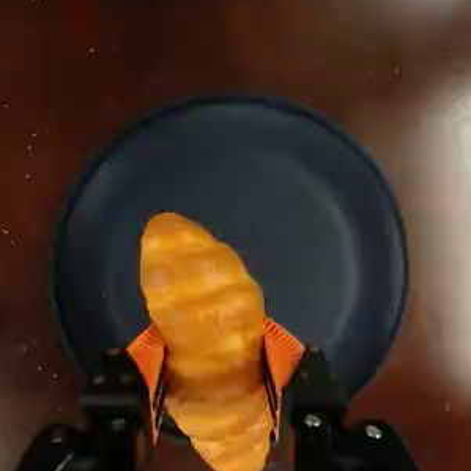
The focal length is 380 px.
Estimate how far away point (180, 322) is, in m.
0.160
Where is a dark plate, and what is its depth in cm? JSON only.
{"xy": [257, 169], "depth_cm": 27.2}
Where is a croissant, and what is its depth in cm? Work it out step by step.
Position in the image: (205, 303)
Endpoints: (168, 356), (262, 336)
Size in pixels = √((262 − 168)² + (356 − 336)²) = 96 px
Physical size ≈ 4.2 cm
Distance from the camera = focal length × physical size ÷ size in pixels = 380 × 4.2 ÷ 96 = 16.6 cm
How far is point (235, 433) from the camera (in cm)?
17.7
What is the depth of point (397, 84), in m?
0.272
